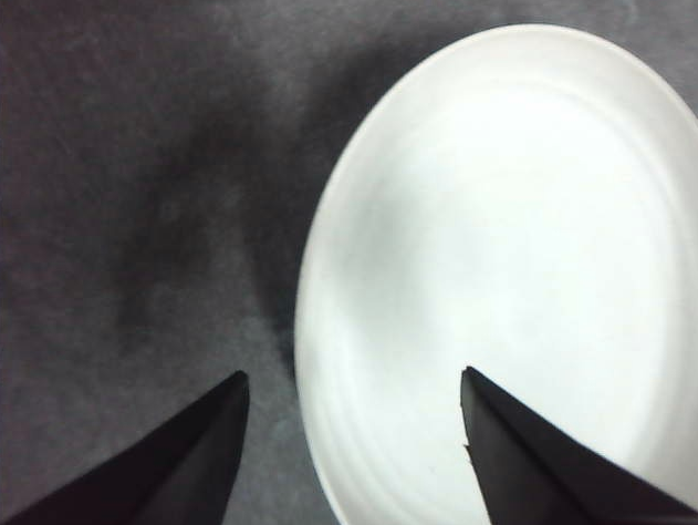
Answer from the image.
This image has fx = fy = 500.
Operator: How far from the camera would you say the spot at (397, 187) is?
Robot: 18.1 centimetres
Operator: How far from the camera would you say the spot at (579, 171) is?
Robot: 21.0 centimetres
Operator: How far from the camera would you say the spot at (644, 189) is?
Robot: 21.8 centimetres
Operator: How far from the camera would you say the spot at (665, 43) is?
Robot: 23.6 centimetres
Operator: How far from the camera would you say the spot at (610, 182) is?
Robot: 21.4 centimetres
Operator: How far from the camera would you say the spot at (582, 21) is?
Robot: 22.0 centimetres
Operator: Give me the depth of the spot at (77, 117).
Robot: 16.0 centimetres
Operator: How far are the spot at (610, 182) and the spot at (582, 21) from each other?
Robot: 7.2 centimetres
